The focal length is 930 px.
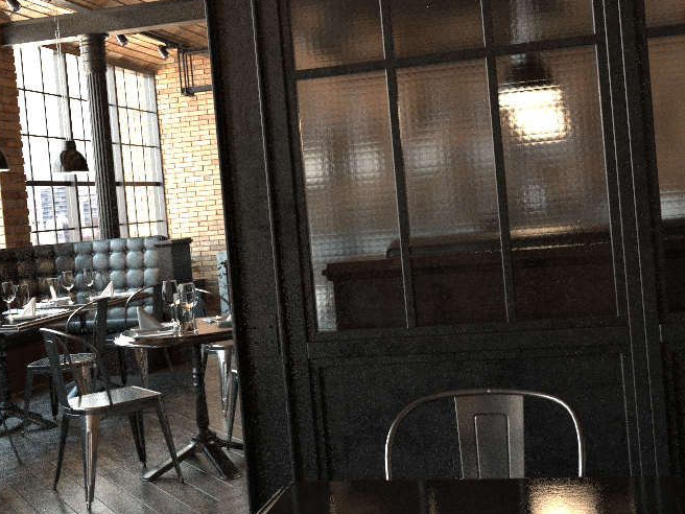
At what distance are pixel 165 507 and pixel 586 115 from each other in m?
2.79

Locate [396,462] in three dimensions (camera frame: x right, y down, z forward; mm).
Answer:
(170, 647, 2950)

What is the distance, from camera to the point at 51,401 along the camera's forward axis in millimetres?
6612

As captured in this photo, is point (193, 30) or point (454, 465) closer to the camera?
point (454, 465)

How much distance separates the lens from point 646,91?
2674 millimetres

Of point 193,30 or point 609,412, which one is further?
point 193,30

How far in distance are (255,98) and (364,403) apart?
3.40ft

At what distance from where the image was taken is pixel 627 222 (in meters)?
2.71

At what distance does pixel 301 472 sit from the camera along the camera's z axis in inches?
118

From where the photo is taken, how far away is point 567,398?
2.81m

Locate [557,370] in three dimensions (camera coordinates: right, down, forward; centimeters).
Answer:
(65, 34, 281)

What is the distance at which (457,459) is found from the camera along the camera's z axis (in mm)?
2903

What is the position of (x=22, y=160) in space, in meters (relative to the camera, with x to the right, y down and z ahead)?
(-3.37, -1.02, 9.78)

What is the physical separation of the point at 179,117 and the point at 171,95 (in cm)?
33

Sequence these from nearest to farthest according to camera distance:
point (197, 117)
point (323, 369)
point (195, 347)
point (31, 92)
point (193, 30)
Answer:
point (323, 369) → point (195, 347) → point (31, 92) → point (193, 30) → point (197, 117)

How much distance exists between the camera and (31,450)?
577cm

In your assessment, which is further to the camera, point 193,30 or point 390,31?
point 193,30

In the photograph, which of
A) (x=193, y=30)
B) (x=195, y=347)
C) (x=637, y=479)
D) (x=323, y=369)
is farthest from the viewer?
(x=193, y=30)

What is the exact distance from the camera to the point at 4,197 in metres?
9.45

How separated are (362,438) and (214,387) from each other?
4.53 m

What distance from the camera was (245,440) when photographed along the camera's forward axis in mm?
3023

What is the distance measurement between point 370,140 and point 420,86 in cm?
23

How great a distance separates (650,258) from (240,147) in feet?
4.31
